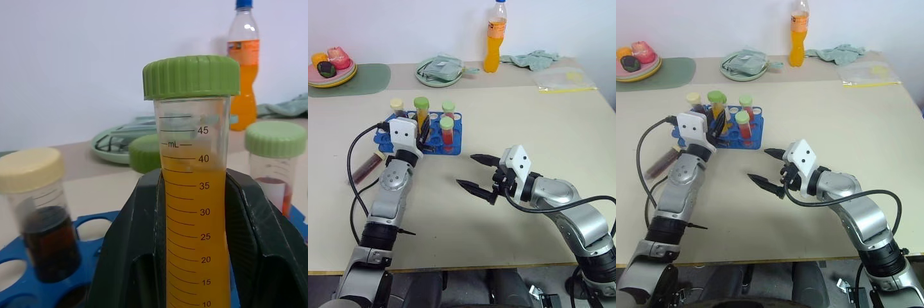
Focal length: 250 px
| the dark tube located at (35, 219) z distance from camera | 5.6 in |
| the spot at (130, 219) camera distance | 2.7 in |
| the spot at (236, 58) distance to camera | 18.6 in |
| the spot at (25, 210) behind the spot at (172, 134) (depth) | 2.0 in |
| 3D distance between the spot at (130, 219) and the dark tube located at (35, 219) | 3.8 in |
